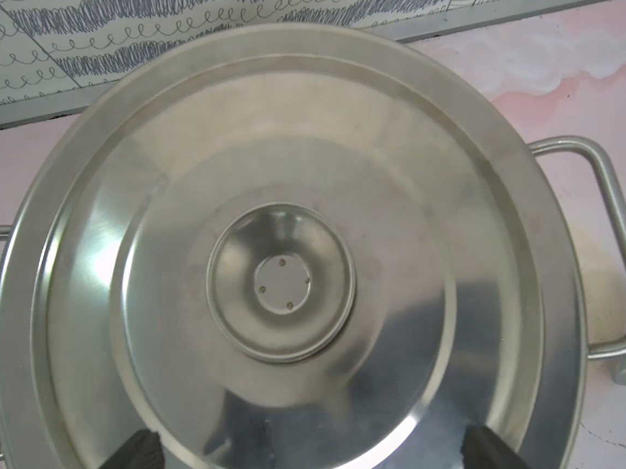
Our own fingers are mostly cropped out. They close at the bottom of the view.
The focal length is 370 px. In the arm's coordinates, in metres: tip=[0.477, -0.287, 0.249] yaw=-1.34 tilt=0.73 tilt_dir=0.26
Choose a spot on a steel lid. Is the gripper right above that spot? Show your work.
Steel lid: pixel (291, 280)
Where the gripper would land: (318, 378)
Gap right in the image ≈ -0.010 m
Gap up in the image ≈ 0.050 m
Image right, in the arm's axes = (cos(yaw), sin(yaw)) = (cos(-1.34), sin(-1.34)) = (0.229, -0.973)
Image up, in the arm's axes = (-sin(yaw), cos(yaw)) = (0.973, 0.229)
Move = gap right × image right + gap up × image up = -0.010 × (0.229, -0.973) + 0.050 × (0.973, 0.229) = (0.046, 0.021) m
Target = tip + move = (0.477, -0.287) + (0.046, 0.021) = (0.523, -0.266) m
Distance to move = √(0.046² + 0.021²) = 0.051 m
Lined up (within 0.02 m)? 0.051 ≥ 0.02, so no
